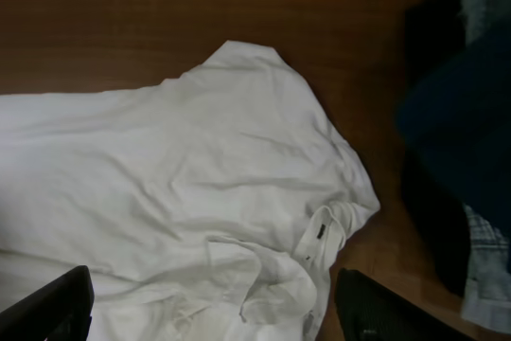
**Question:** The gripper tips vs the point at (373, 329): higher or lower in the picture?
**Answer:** higher

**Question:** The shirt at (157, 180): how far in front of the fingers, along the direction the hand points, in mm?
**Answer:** 237

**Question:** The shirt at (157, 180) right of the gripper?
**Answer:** no

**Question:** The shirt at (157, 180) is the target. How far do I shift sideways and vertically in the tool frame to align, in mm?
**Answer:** left 72 / down 83

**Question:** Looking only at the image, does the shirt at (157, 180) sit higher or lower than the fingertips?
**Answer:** higher

